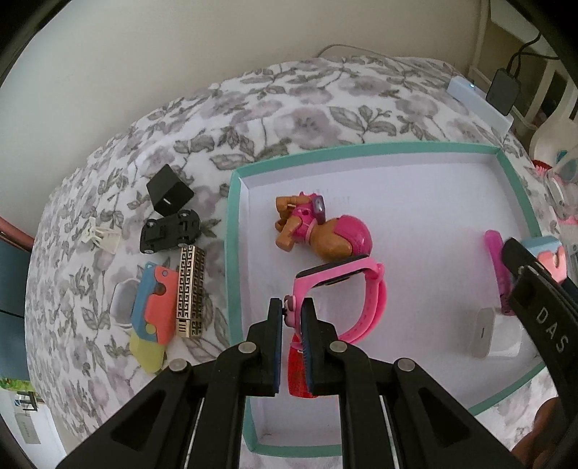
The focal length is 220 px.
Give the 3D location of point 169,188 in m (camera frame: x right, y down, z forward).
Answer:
(-0.124, -0.062, 0.202)

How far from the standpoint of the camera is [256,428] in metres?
0.13

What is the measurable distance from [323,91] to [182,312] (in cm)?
31.3

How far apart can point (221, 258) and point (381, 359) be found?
0.16 m

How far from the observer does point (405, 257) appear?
16.0 cm

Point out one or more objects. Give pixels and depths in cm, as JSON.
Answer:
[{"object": "pink plastic wristwatch", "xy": [339, 298], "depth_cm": 16.1}]

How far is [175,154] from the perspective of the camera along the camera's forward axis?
259 millimetres

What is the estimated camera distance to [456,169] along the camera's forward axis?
0.17 metres

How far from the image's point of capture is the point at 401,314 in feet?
0.48

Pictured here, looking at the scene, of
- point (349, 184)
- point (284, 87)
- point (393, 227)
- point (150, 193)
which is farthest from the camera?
point (284, 87)

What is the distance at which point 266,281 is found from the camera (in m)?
0.18

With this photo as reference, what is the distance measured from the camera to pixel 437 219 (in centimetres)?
16.3

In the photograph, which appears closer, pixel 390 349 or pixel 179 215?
pixel 390 349

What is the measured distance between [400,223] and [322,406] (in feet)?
0.53

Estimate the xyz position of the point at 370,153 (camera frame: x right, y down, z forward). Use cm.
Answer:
(7.4, -8.5, 17.5)

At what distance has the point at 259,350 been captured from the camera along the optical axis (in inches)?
3.10

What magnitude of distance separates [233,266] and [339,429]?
15.7 centimetres

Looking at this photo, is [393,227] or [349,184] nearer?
[393,227]
